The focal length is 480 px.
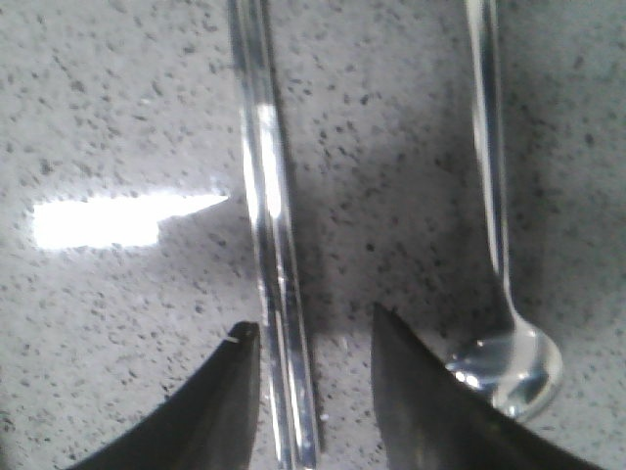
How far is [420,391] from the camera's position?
0.266 ft

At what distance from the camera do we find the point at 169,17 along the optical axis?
0.411ft

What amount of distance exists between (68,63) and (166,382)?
0.318 ft

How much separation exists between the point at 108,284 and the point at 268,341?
0.051 meters

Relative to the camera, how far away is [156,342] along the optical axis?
0.149 m

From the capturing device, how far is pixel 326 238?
0.461 feet

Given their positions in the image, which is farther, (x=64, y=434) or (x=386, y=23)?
(x=64, y=434)

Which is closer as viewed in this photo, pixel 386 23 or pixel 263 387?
pixel 386 23

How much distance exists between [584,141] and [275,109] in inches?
3.37

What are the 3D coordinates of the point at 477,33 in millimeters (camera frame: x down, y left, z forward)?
(-49, -44, 126)

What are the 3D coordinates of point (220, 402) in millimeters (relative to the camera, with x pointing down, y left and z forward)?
(29, 14, 78)

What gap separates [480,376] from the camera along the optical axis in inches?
5.98

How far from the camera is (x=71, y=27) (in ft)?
0.413

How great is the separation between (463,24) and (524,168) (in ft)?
0.140

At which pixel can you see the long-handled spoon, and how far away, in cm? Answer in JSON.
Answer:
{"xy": [499, 236], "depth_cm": 14.1}

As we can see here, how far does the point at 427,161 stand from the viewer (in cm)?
13.5

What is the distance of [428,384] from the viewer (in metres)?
0.082
